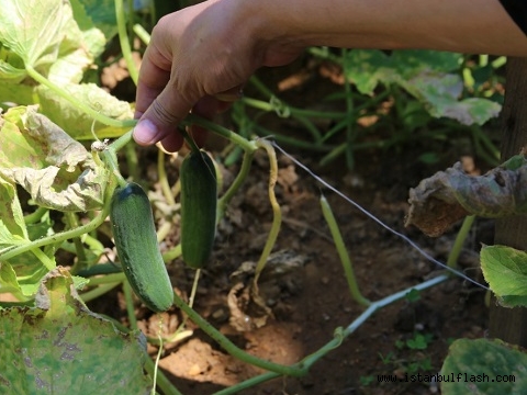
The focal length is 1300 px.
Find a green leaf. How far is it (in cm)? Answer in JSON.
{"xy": [421, 81], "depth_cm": 124.1}
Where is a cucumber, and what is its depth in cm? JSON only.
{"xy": [139, 247], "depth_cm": 93.0}
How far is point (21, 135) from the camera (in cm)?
101.9
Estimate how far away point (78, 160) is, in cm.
95.7
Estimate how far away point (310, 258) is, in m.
1.221
